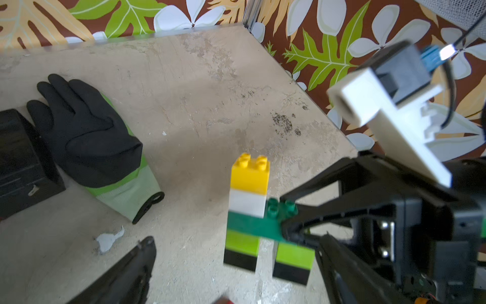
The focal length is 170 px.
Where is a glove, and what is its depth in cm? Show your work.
Pixel: (95, 148)
Endpoints: (44, 81), (144, 212)
Size in the image = √((144 - 44)² + (212 - 81)²) = 165 px
Actual size ≈ 23.9 cm
Distance = focal length · actual size / size in the image = 170 · 23.9 / 165 = 24.6 cm
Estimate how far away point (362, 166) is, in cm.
15.0
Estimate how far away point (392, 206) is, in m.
0.105
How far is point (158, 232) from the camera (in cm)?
23.9
